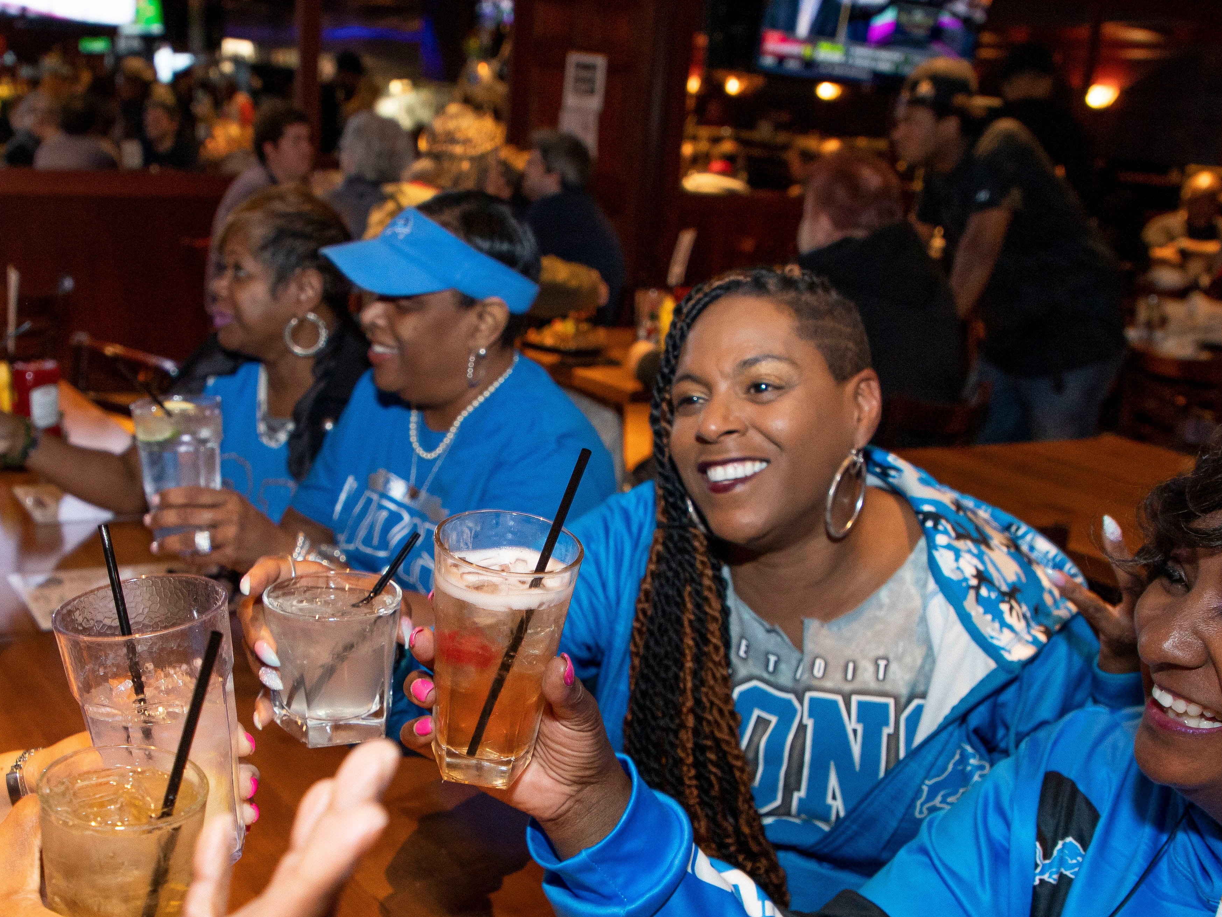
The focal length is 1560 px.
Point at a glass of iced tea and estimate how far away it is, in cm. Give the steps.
Pixel: (495, 638)
Opposite edges: (477, 785), (508, 512)
Apparent size = sqrt((508 - 477)**2 + (785 - 512)**2) = 275 px
Actual size ~ 15.1 cm
Distance = focal length * actual size / apparent size = 1560 * 15.1 / 275 = 85.7 cm
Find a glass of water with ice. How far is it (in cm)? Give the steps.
Pixel: (156, 675)
Opposite edges: (106, 588), (241, 853)
Apparent size = sqrt((241 - 106)**2 + (853 - 588)**2) = 297 px
Actual size ~ 15.8 cm
Distance = focal length * actual size / apparent size = 1560 * 15.8 / 297 = 83.0 cm
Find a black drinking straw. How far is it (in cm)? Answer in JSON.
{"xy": [178, 787], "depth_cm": 68.8}
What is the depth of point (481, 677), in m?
0.848
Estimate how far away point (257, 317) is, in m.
1.834
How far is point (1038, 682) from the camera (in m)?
1.202
